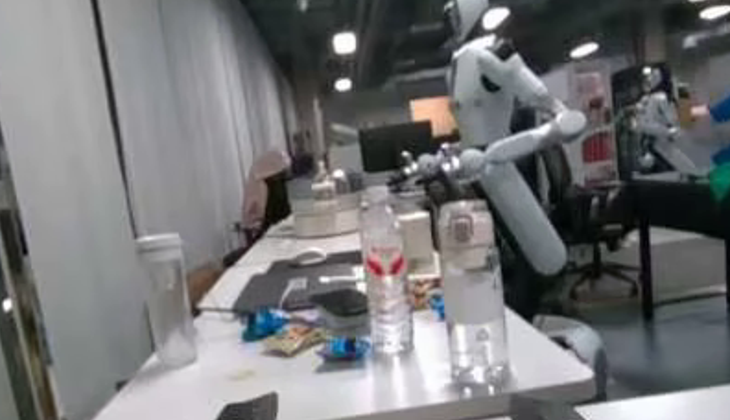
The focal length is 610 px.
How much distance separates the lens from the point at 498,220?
7.487ft

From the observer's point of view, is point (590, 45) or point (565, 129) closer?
point (565, 129)

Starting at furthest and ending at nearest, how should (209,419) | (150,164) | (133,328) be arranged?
(150,164)
(133,328)
(209,419)

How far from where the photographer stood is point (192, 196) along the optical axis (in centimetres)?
399.1

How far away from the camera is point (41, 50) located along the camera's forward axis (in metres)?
2.33

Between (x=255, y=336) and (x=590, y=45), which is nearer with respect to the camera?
(x=255, y=336)

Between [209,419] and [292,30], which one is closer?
[209,419]

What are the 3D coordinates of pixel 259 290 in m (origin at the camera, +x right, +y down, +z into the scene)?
(-0.226, 0.171, 1.279)

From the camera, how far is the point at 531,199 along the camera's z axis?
2.25 metres

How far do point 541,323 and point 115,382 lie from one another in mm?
1741

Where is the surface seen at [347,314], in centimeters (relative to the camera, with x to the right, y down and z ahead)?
(-2.9, 16.8, 96.7)

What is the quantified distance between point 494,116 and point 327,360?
5.123ft

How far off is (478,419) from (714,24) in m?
7.56

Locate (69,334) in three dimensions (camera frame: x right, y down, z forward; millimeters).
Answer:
(-1057, 443, 2115)

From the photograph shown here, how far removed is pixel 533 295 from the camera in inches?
93.91

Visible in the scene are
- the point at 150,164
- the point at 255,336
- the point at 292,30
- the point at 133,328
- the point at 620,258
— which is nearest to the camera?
the point at 255,336

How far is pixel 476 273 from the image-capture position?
0.67 m

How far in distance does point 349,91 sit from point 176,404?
20.662 feet

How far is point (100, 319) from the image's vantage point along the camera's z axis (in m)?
2.38

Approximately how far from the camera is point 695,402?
56.1 centimetres

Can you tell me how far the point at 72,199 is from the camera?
7.695ft

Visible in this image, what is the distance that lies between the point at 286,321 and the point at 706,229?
2.25 metres

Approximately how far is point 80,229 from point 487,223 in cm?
211.0
